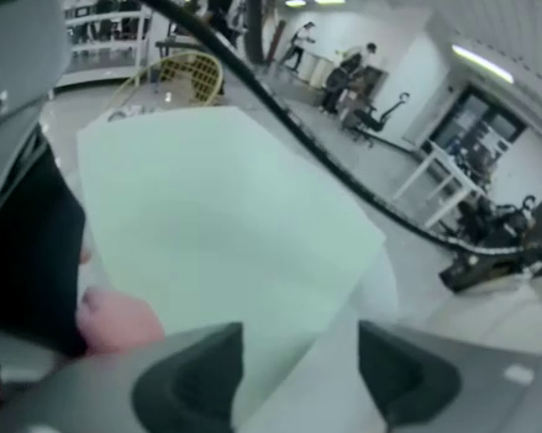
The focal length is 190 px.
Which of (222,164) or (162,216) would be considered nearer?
(162,216)

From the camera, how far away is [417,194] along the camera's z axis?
227.0 cm

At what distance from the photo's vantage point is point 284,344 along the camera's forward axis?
10.3cm

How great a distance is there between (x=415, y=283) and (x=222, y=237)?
5.411 feet

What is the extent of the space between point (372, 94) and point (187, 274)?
3.899m

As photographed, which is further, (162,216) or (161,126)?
(161,126)

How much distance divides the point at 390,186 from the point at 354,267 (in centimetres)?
245.0

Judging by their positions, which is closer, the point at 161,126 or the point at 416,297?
the point at 161,126

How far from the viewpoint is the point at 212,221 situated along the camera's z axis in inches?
5.88

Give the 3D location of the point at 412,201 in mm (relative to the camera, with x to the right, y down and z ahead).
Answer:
(1868, -235, 2053)

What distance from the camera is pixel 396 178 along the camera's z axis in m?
2.344

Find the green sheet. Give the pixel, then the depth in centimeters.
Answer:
[210, 223], 14.7 centimeters

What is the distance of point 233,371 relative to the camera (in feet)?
0.241

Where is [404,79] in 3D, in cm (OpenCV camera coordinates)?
(226.0, -255.0, 244.5)

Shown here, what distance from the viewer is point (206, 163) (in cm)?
19.2

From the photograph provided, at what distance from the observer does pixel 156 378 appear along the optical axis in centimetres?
3.4

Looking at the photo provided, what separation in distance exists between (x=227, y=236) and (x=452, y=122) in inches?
217.29

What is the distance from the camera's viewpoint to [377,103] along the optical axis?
2.806 meters
